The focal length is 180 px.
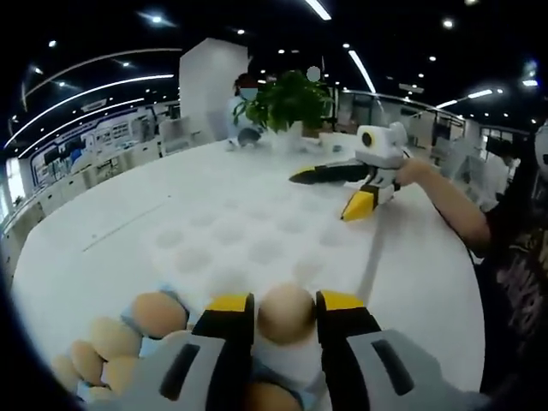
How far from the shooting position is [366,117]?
4.672m

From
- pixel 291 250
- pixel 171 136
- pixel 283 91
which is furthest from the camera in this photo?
pixel 171 136

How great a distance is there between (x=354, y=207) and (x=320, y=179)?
131mm

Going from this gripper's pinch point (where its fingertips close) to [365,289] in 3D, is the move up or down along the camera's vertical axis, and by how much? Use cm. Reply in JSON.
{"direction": "down", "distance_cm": 3.3}

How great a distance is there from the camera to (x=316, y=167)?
0.310 meters

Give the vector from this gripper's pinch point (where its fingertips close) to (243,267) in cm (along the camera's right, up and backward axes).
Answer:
(-3.1, -0.2, -3.0)

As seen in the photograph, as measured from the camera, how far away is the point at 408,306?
130mm

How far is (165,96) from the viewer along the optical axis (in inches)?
137.76

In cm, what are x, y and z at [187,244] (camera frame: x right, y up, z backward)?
(-10.3, -3.9, -17.8)

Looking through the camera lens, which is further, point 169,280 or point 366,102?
point 366,102

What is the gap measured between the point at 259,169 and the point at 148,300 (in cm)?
44.8

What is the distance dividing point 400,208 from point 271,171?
0.332 metres

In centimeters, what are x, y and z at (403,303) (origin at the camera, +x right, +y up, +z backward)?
(12.5, -9.6, -13.5)

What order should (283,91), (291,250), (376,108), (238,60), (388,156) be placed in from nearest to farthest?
(291,250), (388,156), (283,91), (238,60), (376,108)

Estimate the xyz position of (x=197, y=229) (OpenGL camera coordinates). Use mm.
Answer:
(-102, -24, -204)

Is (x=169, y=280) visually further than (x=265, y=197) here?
No

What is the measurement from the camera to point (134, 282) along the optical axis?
15.2 cm

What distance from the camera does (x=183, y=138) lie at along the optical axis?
235.8cm

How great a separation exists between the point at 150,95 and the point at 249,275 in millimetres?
5684

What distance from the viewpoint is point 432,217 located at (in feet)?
0.884

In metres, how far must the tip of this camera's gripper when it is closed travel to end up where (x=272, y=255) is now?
0.045

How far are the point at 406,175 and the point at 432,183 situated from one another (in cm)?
6.8

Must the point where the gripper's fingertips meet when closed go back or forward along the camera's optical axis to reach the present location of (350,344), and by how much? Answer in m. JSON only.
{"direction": "back", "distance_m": 0.075}

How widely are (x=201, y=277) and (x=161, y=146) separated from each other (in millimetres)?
2670

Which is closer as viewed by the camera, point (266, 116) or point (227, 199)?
point (227, 199)

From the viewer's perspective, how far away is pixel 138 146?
1.781 m

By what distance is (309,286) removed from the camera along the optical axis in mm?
135
